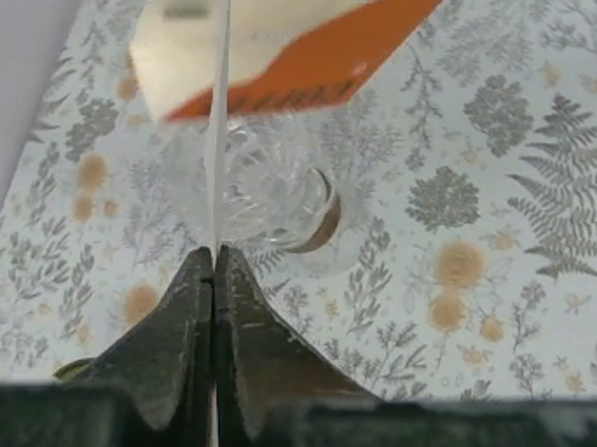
Is pixel x=585, y=250 out past 40 centimeters from the camera?
=> yes
Camera-to-pixel x=149, y=337 range? (Unit: cm) Just the number.
=> 9.3
Which is farther from the spot the photo was taken from, pixel x=416, y=229 or pixel x=18, y=137?
=> pixel x=18, y=137
What's the length of the vector from pixel x=175, y=18 to pixel x=18, y=137? (Unit: cm) Just the number.
=> 52.2
